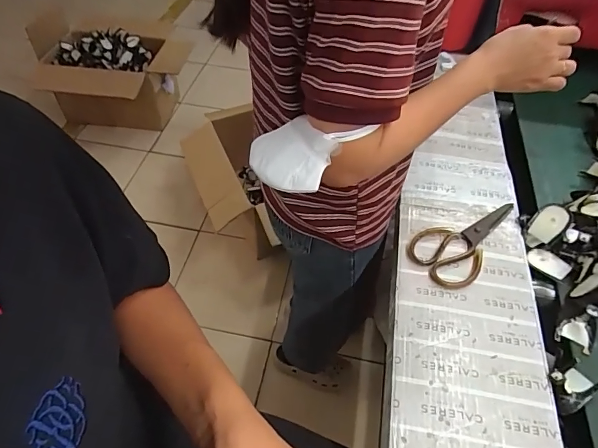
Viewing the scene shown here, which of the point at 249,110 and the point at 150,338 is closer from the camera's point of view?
the point at 150,338

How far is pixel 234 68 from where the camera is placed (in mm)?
2693

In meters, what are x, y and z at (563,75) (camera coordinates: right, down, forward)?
(0.318, -0.178, 0.494)

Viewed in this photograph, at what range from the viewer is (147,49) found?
213.4 centimetres

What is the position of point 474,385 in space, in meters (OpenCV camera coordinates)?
(0.218, 0.201, 0.509)

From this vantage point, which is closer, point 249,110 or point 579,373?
point 579,373

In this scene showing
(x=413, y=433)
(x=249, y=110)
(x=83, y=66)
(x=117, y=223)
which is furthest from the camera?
(x=83, y=66)

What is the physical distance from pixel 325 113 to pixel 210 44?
8.503ft

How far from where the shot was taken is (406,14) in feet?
1.146

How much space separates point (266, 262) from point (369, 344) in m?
0.508

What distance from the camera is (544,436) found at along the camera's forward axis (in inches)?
18.77

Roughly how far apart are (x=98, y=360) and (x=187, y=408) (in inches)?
3.09

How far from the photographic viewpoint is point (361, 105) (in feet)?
1.261

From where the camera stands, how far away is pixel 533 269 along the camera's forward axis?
652 mm

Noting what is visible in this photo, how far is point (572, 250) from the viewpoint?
2.102 feet

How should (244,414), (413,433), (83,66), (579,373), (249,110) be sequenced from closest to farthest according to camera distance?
(244,414)
(413,433)
(579,373)
(249,110)
(83,66)

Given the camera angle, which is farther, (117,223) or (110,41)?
(110,41)

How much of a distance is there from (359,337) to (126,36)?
73.69 inches

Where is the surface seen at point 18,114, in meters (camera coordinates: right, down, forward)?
(-0.160, -0.063, 0.235)

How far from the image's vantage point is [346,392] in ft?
4.204

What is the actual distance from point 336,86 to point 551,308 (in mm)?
486

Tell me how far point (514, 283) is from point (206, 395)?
0.497 metres

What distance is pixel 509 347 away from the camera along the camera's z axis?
54.4cm
